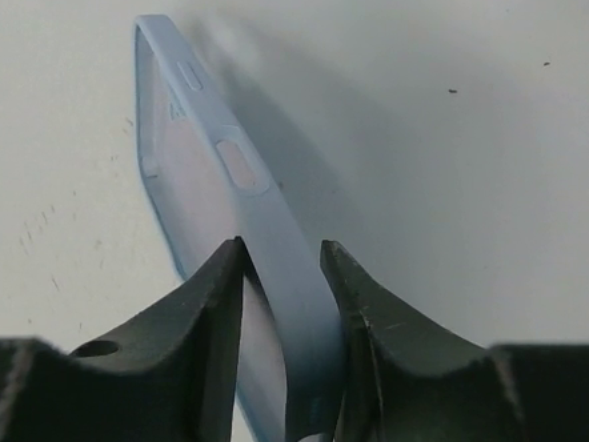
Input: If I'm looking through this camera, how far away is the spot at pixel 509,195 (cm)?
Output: 16.8 cm
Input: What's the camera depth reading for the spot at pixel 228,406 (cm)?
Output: 11.4 cm
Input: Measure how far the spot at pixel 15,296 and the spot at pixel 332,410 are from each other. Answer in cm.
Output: 22.2 cm
